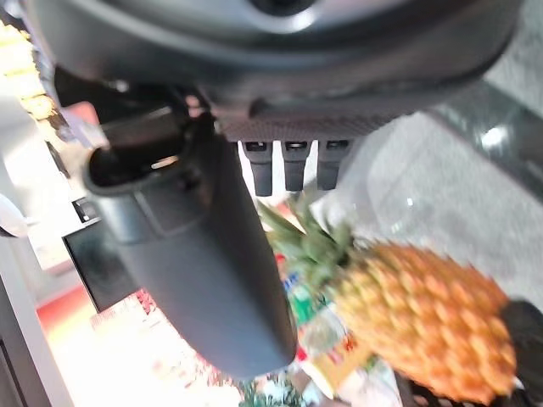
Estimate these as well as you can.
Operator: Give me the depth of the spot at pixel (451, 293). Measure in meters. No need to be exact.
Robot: 0.16 m
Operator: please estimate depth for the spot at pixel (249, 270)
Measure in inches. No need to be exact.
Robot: 3 in
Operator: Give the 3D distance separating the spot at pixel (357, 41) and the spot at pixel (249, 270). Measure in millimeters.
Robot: 57 mm
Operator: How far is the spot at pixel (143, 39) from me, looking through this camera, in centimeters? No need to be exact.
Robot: 4 cm
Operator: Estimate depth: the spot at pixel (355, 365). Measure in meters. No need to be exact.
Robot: 0.44 m
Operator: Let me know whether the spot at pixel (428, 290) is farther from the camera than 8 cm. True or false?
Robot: true
